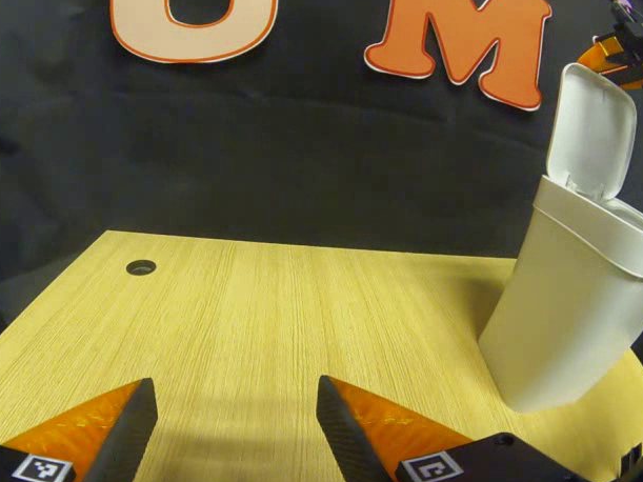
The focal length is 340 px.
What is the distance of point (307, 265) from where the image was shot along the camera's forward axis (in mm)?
590

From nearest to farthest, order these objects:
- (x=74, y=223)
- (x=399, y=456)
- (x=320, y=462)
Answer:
(x=399, y=456) → (x=320, y=462) → (x=74, y=223)

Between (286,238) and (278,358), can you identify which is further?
(286,238)

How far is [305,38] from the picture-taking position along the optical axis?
40.9cm

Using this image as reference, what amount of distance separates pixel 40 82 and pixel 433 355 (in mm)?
755

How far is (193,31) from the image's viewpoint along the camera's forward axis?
0.367 meters

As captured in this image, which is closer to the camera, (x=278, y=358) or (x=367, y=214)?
(x=278, y=358)

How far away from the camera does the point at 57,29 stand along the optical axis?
29.2cm

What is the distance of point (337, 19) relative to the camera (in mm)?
397

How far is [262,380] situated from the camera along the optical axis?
349 millimetres

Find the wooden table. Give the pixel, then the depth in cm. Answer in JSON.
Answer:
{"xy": [246, 317], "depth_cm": 44.6}

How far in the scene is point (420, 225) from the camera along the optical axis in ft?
2.137

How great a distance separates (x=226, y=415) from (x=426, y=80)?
0.592 m

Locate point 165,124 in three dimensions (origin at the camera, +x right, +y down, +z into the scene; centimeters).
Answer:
(-23.1, -20.8, 45.1)

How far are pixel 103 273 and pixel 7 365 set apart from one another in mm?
251

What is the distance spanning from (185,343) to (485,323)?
47.0 centimetres

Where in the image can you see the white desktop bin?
[574,307]

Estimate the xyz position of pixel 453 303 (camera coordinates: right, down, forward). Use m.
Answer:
(0.238, 0.121, 0.557)

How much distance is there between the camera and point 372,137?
0.525 meters
